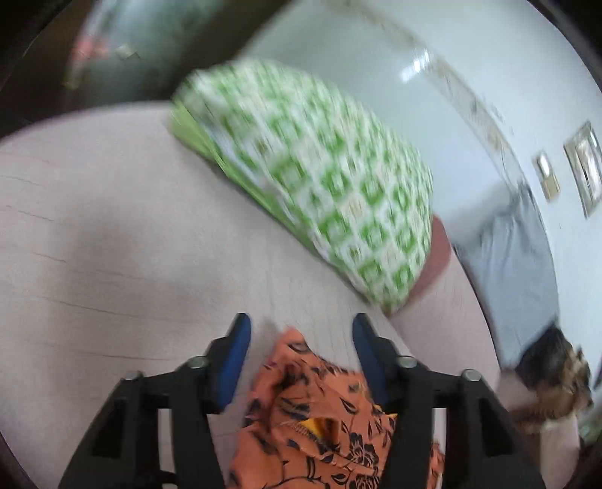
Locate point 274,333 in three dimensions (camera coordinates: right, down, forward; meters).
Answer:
(-0.029, 0.087, 0.260)

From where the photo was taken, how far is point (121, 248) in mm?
175

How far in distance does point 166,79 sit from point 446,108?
2.911 feet

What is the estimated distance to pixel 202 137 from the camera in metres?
0.247

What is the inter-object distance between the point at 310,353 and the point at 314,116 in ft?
0.968

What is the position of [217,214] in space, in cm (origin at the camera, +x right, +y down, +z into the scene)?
(-10.7, -5.7, 28.8)

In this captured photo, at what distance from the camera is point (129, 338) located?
0.477ft

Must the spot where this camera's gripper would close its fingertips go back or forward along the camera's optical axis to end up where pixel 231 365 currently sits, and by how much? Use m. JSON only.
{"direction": "back", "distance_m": 0.048}

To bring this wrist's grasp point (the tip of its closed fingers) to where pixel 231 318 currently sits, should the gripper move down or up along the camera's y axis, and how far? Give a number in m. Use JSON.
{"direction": "down", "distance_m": 0.028}

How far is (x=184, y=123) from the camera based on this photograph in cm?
23.7

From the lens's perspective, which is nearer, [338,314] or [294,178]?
[294,178]

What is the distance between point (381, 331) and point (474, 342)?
1.188 feet

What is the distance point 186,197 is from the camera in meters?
0.263

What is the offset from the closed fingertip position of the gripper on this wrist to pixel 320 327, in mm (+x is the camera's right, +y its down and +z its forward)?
(31, 64, 188)

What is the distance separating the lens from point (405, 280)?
13.95 inches

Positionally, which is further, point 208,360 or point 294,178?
point 294,178

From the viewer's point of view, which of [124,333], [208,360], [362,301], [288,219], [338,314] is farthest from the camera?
[362,301]

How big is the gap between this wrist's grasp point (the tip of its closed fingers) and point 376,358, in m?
0.058

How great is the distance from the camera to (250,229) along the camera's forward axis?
0.318 metres

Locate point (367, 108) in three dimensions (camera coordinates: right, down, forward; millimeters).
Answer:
(216, -473, 602)

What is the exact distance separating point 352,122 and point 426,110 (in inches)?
17.77

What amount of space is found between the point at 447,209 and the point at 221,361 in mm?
776

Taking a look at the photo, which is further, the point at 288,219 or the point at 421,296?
the point at 421,296

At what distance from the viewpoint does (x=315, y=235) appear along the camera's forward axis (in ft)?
1.034

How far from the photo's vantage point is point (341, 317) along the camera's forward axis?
366 millimetres

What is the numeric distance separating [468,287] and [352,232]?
469mm

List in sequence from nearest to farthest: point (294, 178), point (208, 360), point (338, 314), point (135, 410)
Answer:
point (135, 410), point (208, 360), point (294, 178), point (338, 314)
